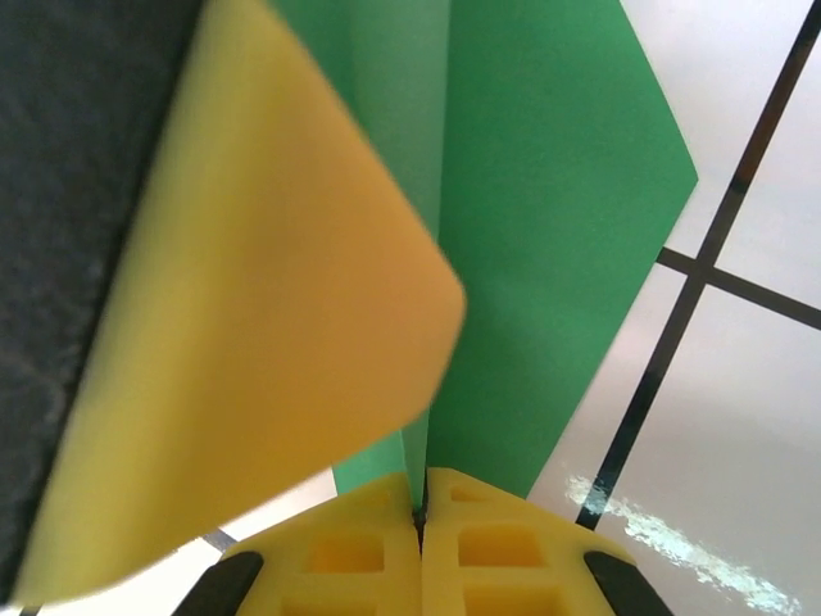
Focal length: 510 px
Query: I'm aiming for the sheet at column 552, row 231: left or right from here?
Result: Right
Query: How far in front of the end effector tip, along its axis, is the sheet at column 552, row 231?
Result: 40 mm
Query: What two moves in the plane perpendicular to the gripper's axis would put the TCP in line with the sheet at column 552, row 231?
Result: Right 29 mm, up 39 mm
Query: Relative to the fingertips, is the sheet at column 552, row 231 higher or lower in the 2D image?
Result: Higher
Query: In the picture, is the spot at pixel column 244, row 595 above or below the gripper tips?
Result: Below
